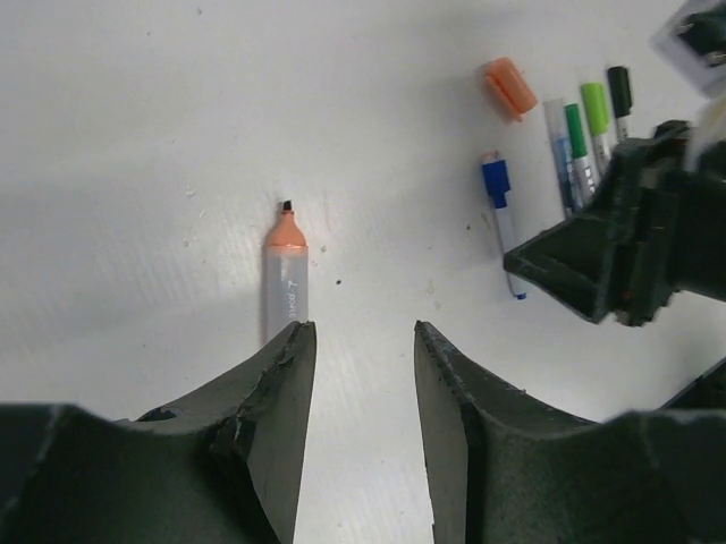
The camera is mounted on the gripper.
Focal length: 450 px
1. If the gripper moved sideways into the orange cap at (505,79), which side of the gripper, right or left, would trail behind the contact, as the camera sees it?
left
2. If a gradient fades the image to black at its top edge, which of the blue cap at (495,170) or the orange cap at (505,79) would be dimmed more?
the orange cap
3. When packing items in order from the camera's right side to its left side, would the gripper be packed after the blue cap at (495,170)?
yes
